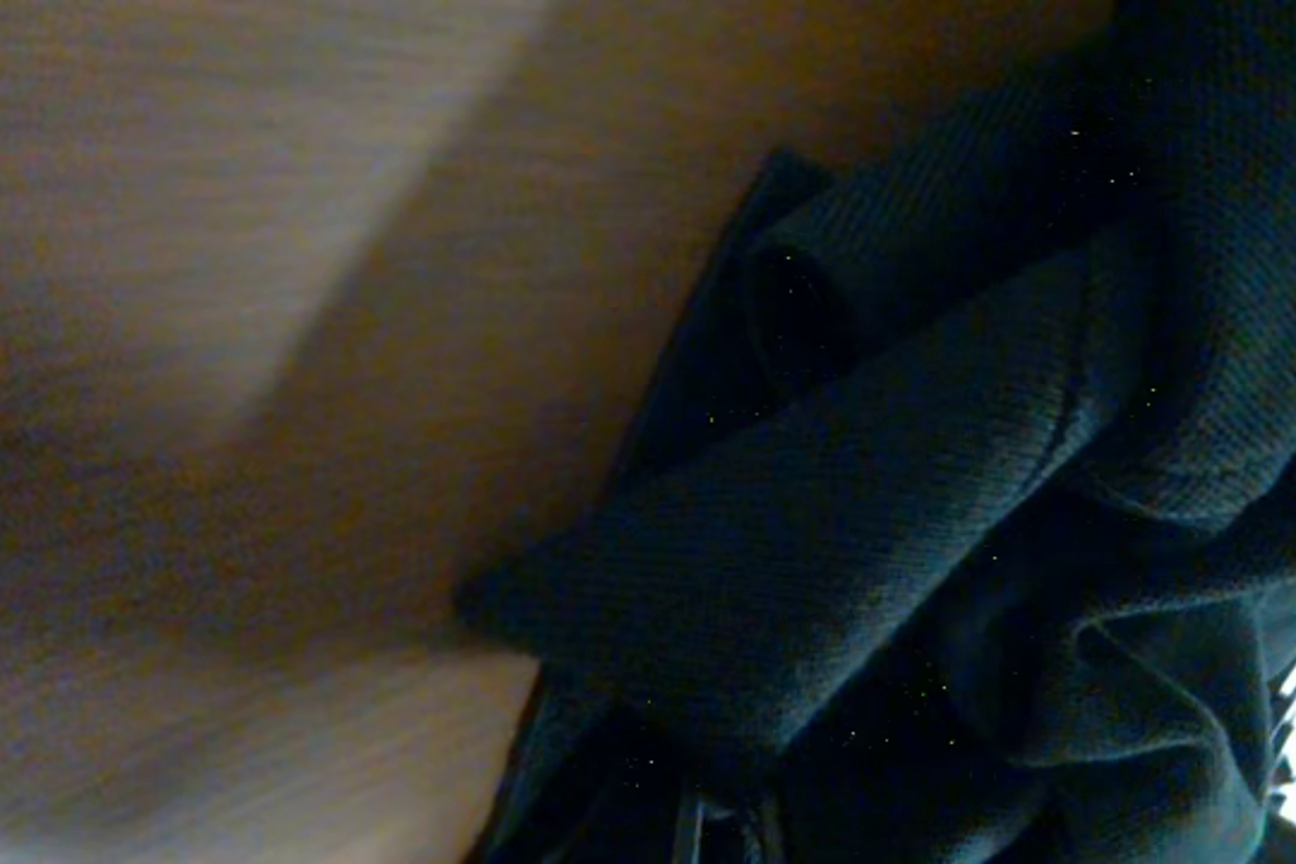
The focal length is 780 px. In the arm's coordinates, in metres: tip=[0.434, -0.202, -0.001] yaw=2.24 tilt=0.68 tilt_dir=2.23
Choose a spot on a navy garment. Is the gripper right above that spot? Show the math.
Navy garment: at (1201, 423)
Going straight down, the gripper lands at: (687, 669)
Error right in the image ≈ 0.030 m
Error up in the image ≈ 0.043 m
Image right, in the arm's axes = (cos(yaw), sin(yaw)) = (cos(2.24), sin(2.24)) = (-0.620, 0.784)
Image up, in the arm's axes = (-sin(yaw), cos(yaw)) = (-0.784, -0.620)
Move = error right * image right + error up * image up = 0.030 * (-0.620, 0.784) + 0.043 * (-0.784, -0.620) = (-0.052, -0.003) m
Goal = tip + move = (0.434, -0.202) + (-0.052, -0.003) = (0.382, -0.205) m
Distance to move = sqrt((-0.052)^2 + (-0.003)^2) = 0.052 m
Lined up (within 0.02 m)? 0.052 >= 0.02, so no
